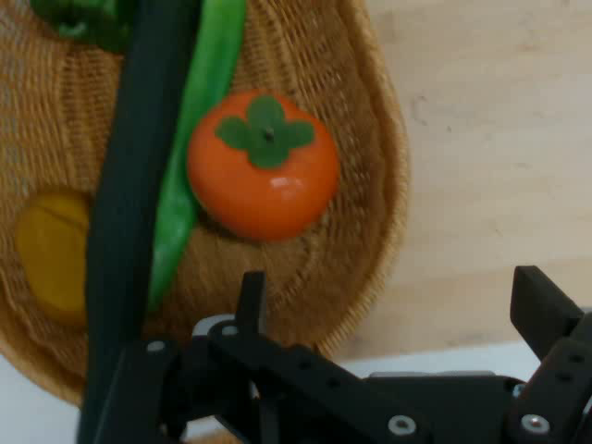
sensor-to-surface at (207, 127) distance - 31.1 cm.
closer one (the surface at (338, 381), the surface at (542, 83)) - The surface at (338, 381).
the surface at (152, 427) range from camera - 9.9 cm.
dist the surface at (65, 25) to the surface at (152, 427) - 33.9 cm.
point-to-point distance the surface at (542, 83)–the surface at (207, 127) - 22.1 cm.
